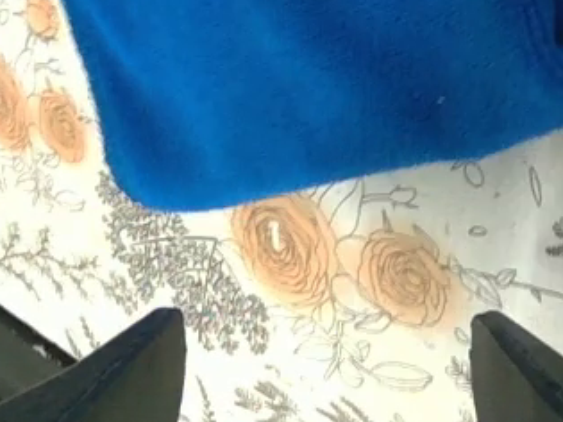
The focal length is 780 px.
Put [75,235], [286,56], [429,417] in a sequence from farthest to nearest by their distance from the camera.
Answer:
1. [75,235]
2. [429,417]
3. [286,56]

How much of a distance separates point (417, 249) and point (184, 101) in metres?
0.074

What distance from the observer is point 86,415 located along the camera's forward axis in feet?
0.301

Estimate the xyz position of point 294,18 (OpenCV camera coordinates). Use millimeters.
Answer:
(3, -43, 173)

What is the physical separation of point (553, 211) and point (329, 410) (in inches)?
4.17

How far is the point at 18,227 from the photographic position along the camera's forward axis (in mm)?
337

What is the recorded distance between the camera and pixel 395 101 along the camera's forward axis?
0.529ft

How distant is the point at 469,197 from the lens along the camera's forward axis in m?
0.171

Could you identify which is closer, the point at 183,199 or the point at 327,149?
the point at 327,149

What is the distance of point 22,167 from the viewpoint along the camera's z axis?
31.4cm

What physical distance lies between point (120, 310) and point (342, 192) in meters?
0.137

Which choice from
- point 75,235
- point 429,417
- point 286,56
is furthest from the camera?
point 75,235

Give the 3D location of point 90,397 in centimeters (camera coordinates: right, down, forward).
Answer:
(-2.3, 2.3, 9.7)

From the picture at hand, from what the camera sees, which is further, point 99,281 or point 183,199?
point 99,281

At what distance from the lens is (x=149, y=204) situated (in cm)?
22.7

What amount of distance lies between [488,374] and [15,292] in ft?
0.934

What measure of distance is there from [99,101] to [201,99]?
0.132 feet

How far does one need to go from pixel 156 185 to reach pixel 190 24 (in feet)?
0.159

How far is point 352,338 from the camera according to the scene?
0.704ft

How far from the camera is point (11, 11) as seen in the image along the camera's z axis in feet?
0.905

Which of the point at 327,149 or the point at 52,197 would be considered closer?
the point at 327,149

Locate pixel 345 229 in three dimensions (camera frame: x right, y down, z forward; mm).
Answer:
(17, 5, 201)

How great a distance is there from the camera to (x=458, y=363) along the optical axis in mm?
191
